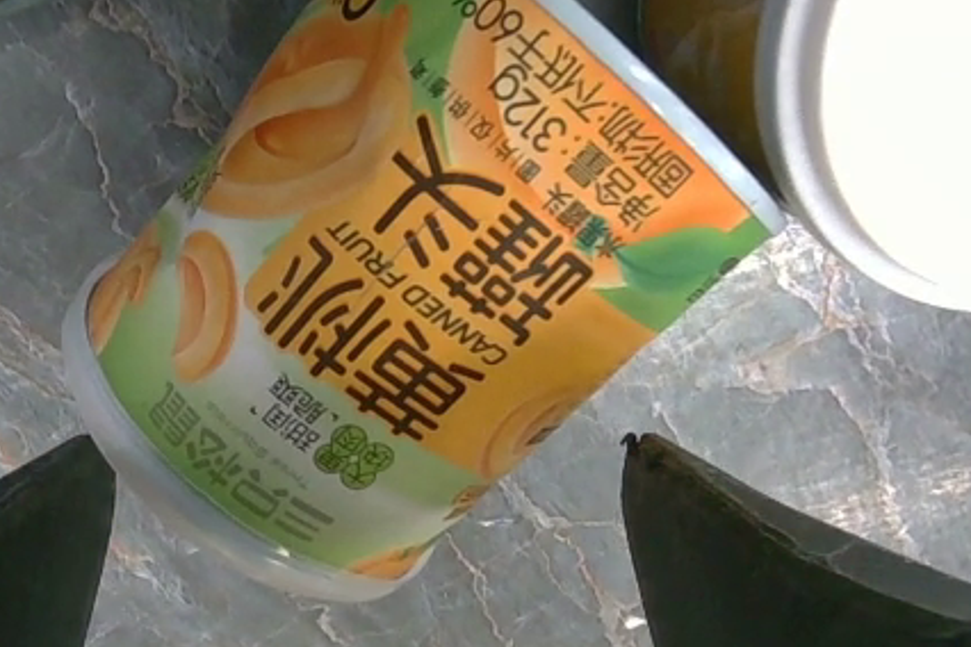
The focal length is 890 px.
Input: Is the white lid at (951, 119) farther from the left or right edge of the photo?
Output: left
Input: In an unaltered print of this photo, which half, right or left, should you tell a friend to check for the white lid?
Output: right
